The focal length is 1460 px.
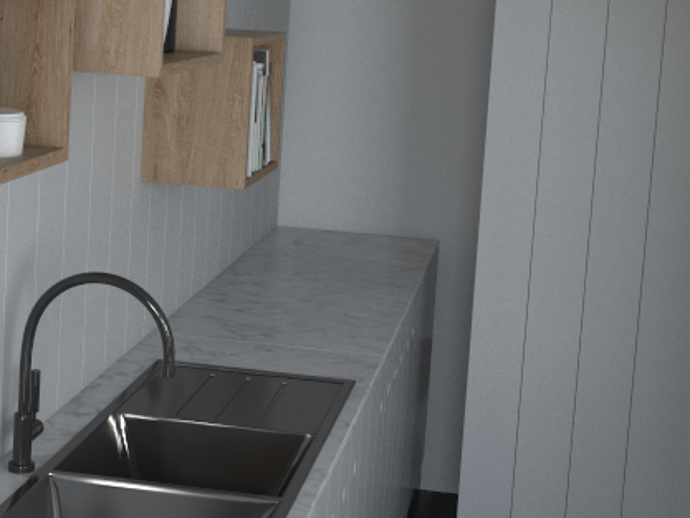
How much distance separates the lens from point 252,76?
3.32 m

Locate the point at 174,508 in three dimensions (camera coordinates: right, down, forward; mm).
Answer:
(-289, 422, 2512)

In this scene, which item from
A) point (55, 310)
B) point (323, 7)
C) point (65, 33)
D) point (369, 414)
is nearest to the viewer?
point (65, 33)

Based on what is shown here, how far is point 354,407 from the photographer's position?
10.0 feet

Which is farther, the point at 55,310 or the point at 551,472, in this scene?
the point at 551,472

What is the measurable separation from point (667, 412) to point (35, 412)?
2.14 meters

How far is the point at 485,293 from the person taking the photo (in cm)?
418

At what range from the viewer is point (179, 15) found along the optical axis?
9.05ft

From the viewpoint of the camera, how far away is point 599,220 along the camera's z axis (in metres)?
4.09

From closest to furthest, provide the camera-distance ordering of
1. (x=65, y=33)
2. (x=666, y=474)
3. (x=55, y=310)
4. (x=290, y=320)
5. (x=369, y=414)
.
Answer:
(x=65, y=33) < (x=55, y=310) < (x=369, y=414) < (x=290, y=320) < (x=666, y=474)

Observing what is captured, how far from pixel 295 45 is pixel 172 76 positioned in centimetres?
178

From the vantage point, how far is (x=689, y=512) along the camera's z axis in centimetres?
421

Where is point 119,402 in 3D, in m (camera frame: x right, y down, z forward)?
(-0.45, 0.29, 2.97)

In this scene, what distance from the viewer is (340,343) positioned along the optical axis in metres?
3.57

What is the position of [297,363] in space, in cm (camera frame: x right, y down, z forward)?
(-11, 24, 337)

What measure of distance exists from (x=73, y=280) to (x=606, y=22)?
204 cm

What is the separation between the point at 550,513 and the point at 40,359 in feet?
6.48

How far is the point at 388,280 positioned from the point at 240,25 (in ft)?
2.84

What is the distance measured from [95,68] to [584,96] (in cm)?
201

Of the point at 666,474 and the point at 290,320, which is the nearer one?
the point at 290,320

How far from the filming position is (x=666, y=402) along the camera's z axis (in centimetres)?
416

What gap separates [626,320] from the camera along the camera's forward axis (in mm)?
4139

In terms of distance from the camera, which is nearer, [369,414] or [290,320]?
[369,414]
